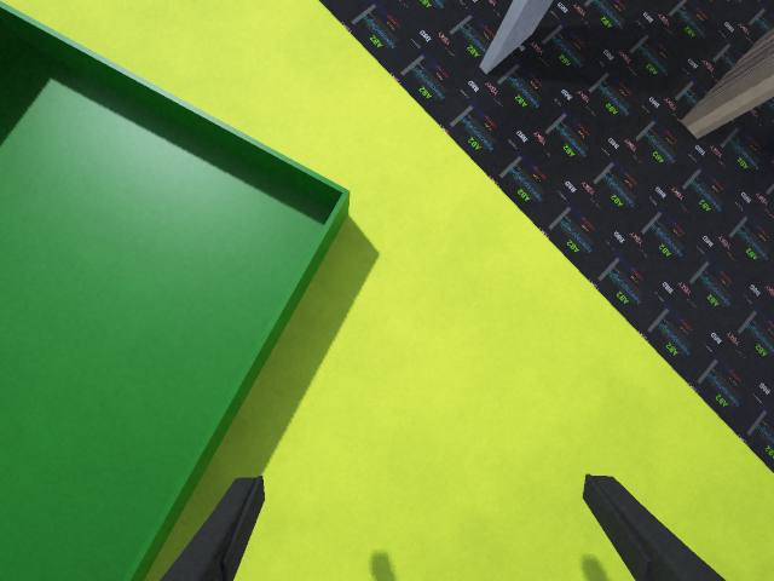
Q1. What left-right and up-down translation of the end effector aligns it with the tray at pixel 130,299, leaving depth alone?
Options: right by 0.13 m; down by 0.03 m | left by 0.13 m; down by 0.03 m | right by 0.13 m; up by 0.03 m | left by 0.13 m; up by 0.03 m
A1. left by 0.13 m; up by 0.03 m

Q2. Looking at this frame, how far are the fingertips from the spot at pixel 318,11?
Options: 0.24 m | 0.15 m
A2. 0.24 m

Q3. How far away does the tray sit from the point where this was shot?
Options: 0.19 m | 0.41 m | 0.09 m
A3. 0.19 m

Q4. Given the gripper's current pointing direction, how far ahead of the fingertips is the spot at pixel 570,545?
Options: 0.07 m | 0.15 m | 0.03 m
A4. 0.07 m

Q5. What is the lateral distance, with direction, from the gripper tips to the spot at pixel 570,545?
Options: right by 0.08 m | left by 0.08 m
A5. right by 0.08 m

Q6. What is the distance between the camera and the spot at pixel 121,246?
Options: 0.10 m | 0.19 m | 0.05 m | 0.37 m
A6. 0.19 m

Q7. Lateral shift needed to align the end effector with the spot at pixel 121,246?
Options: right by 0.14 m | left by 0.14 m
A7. left by 0.14 m

